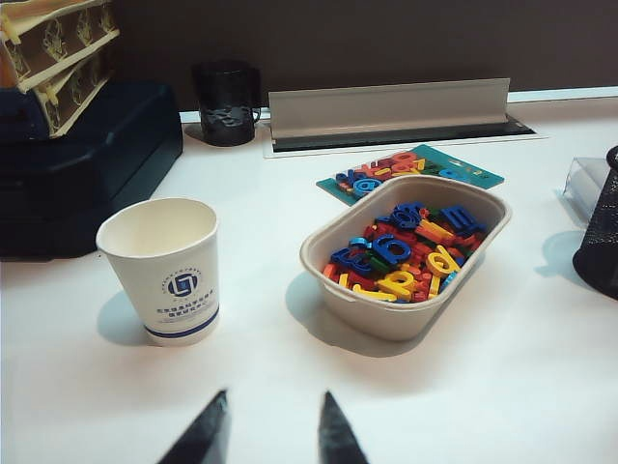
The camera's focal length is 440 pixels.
**Give the 3D distance separating the surface at (395,296) and the surface at (289,308).**
8.2 cm

**Give the 3D distance separating the surface at (42,229) and the surface at (238,254).**
16.6 cm

**Give the 3D distance separating the surface at (66,268) and the surface at (364,400).**
28.7 cm

**When you look at this picture and think about how far things are from the camera, which would you say is nearer, the surface at (42,229) or the surface at (395,296)?**
the surface at (395,296)

**Which has the larger distance to the camera, the surface at (66,268) or the surface at (289,308)?**
the surface at (66,268)

**how far away is the surface at (364,400) from the camera in this shot**
26.9 cm

**i need the depth for the surface at (238,254)**
39.9 cm

**Is it more than 100 cm from the camera to the surface at (299,41)? Yes or no?**
no

